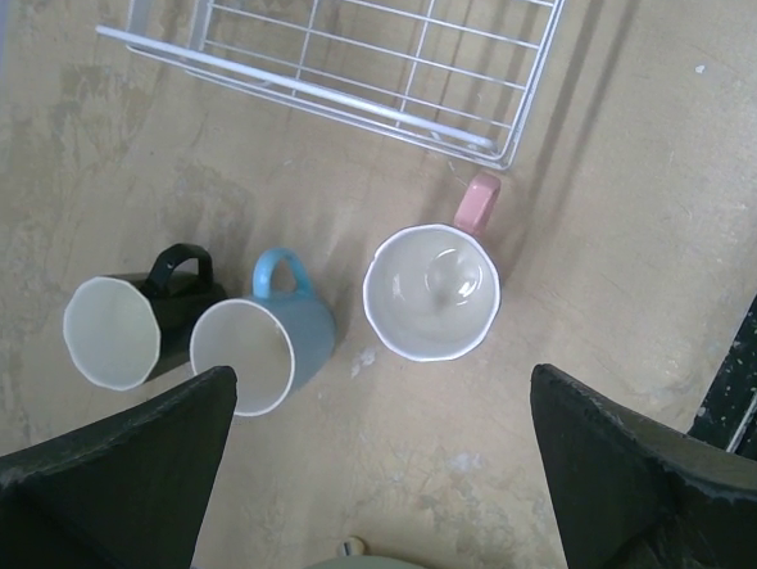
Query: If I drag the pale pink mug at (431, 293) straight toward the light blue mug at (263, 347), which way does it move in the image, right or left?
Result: left
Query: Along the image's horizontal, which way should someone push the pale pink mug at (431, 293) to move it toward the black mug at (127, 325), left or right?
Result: left
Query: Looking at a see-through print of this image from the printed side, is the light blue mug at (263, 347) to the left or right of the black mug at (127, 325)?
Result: right
